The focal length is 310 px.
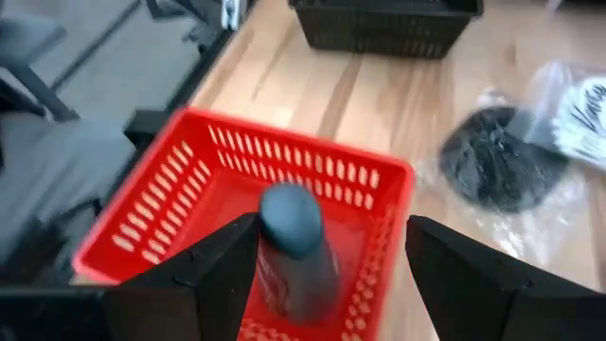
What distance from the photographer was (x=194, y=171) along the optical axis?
0.216 m

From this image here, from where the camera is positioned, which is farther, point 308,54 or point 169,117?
point 308,54

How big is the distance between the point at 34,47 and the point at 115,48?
121.5 cm

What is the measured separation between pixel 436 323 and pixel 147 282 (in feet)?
0.247

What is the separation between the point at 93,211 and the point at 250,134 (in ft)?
0.482

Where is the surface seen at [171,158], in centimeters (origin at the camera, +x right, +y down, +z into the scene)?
(-8.4, -0.9, 19.6)

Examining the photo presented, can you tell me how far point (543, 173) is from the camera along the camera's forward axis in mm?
211

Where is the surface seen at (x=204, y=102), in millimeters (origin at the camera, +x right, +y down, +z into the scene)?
(-91, -64, 285)

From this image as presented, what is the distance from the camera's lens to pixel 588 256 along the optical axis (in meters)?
0.187

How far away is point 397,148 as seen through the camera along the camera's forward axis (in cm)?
24.0

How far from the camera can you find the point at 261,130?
181 mm

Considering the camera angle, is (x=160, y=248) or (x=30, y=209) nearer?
(x=160, y=248)

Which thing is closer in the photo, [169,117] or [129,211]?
[129,211]

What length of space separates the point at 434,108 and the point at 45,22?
560 millimetres

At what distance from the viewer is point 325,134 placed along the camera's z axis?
25.3 centimetres

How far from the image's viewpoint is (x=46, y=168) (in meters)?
0.450

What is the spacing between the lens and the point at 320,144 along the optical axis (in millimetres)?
175

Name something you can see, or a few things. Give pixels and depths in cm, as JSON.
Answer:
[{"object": "red tray", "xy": [213, 200], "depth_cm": 22.7}]
